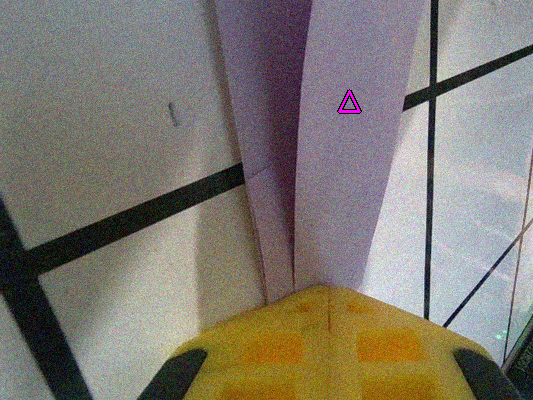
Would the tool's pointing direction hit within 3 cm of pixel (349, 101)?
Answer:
Nope.
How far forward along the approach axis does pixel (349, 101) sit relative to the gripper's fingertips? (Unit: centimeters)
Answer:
1.5 cm ahead.
